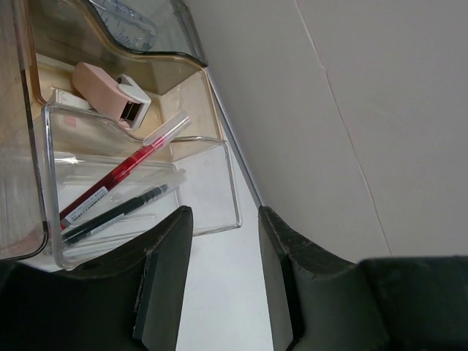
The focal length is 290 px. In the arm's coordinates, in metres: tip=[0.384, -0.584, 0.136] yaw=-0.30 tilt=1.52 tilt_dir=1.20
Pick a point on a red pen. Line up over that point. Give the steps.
Red pen: pixel (116, 180)
Spot straight below the gripper: (99, 254)
Offset right in the image ≈ -0.026 m (measured parallel to the ground, though from here the point appears right of the landing spot)
Offset up in the image ≈ 0.032 m
Image right, in the arm's axes = (cos(yaw), sin(yaw)) = (cos(-0.30), sin(-0.30)) = (0.955, -0.296)
Image up, in the arm's axes = (-sin(yaw), cos(yaw)) = (0.296, 0.955)
Move = offset right × image right + offset up × image up = -0.026 × (0.955, -0.296) + 0.032 × (0.296, 0.955) = (-0.015, 0.038) m
Goal = tip + move = (0.384, -0.584) + (-0.015, 0.038) = (0.369, -0.546) m
Distance to move = √((-0.015)² + 0.038²) = 0.041 m
Lined up before the move (within 0.02 m)? 0.041 ≥ 0.02, so no
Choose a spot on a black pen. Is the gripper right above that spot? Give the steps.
Black pen: pixel (116, 212)
Spot straight below the gripper: (99, 254)
Offset right in the image ≈ -0.003 m
Offset up in the image ≈ 0.029 m
Image right, in the arm's axes = (cos(yaw), sin(yaw)) = (cos(-0.30), sin(-0.30)) = (0.955, -0.296)
Image up, in the arm's axes = (-sin(yaw), cos(yaw)) = (0.296, 0.955)
Move = offset right × image right + offset up × image up = -0.003 × (0.955, -0.296) + 0.029 × (0.296, 0.955) = (0.006, 0.029) m
Goal = tip + move = (0.384, -0.584) + (0.006, 0.029) = (0.390, -0.555) m
Distance to move = √(0.006² + 0.029²) = 0.030 m
Lined up (within 0.02 m)? 0.030 ≥ 0.02, so no
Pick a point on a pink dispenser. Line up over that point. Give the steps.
Pink dispenser: pixel (110, 91)
Spot straight below the gripper: (99, 254)
Offset right in the image ≈ -0.051 m (measured parallel to the ground, though from here the point appears right of the landing spot)
Offset up in the image ≈ 0.088 m
Image right, in the arm's axes = (cos(yaw), sin(yaw)) = (cos(-0.30), sin(-0.30)) = (0.955, -0.296)
Image up, in the arm's axes = (-sin(yaw), cos(yaw)) = (0.296, 0.955)
Move = offset right × image right + offset up × image up = -0.051 × (0.955, -0.296) + 0.088 × (0.296, 0.955) = (-0.023, 0.099) m
Goal = tip + move = (0.384, -0.584) + (-0.023, 0.099) = (0.361, -0.485) m
Distance to move = √((-0.023)² + 0.099²) = 0.102 m
Lined up before the move (within 0.02 m)? 0.102 ≥ 0.02, so no
